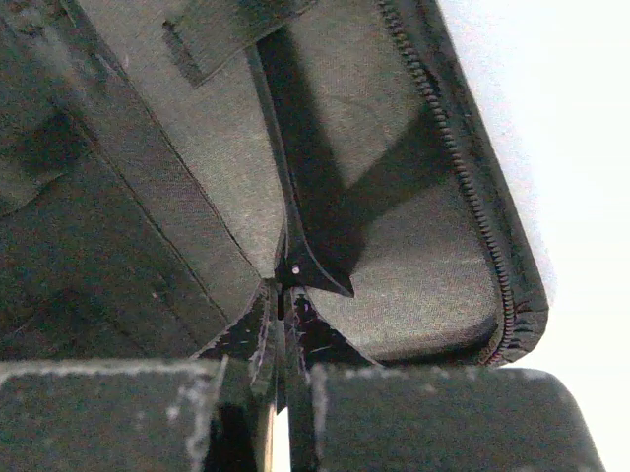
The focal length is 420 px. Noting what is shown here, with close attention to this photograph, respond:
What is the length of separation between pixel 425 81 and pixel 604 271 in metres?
0.07

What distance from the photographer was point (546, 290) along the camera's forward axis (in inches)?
5.05

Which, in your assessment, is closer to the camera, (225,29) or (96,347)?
(225,29)

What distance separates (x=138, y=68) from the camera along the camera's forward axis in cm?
11.8

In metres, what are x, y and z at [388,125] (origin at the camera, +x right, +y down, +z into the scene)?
(0.018, -0.028, 0.108)

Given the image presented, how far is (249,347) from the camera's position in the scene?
83 mm

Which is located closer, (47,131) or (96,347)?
(47,131)

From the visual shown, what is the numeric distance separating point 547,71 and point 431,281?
62mm

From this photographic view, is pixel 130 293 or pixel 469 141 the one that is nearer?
pixel 469 141

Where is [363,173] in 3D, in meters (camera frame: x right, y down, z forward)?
(0.013, -0.017, 0.117)

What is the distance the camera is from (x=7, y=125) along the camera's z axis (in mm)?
130

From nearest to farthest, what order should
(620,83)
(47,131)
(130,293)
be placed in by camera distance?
1. (620,83)
2. (47,131)
3. (130,293)

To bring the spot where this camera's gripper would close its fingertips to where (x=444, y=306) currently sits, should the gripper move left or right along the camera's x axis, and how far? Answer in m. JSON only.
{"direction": "right", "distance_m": 0.052}

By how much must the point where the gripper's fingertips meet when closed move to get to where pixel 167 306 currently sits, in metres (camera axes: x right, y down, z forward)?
(-0.045, 0.009, 0.009)

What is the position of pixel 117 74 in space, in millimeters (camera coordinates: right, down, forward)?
(-58, -48, 120)

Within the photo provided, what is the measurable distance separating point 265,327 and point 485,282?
0.07 m

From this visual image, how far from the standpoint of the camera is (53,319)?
0.15m

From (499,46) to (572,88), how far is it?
0.02m

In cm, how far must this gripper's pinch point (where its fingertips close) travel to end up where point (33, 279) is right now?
9.3

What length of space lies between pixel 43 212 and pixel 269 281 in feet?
0.28

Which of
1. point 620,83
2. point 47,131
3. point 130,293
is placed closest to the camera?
point 620,83

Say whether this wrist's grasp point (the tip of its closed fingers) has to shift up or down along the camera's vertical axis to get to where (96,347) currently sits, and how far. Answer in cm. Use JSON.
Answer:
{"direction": "down", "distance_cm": 2.6}

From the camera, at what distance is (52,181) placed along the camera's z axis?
0.14 meters

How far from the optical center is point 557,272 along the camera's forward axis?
12.5 centimetres

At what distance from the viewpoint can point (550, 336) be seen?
0.14 m

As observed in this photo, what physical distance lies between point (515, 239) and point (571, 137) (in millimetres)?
29

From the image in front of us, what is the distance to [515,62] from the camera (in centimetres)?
9.9
